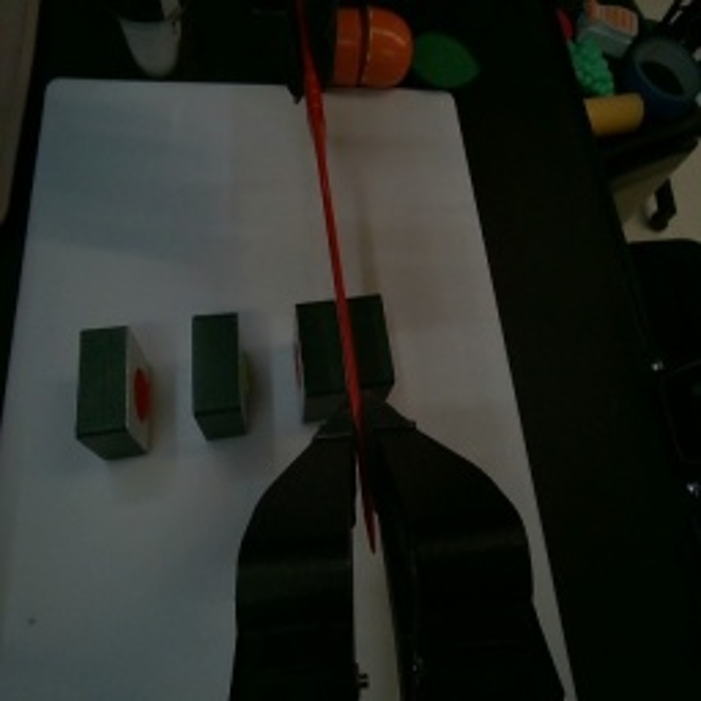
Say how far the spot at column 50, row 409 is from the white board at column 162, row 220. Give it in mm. Roughly 94 mm.
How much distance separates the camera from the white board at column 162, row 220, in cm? Roughly 24.0 cm.
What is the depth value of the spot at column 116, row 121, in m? Roughly 0.257 m.
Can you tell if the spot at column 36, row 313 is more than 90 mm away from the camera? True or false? True.
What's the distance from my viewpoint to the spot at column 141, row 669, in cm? Roughly 17.0 cm.
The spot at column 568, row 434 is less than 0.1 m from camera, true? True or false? False.
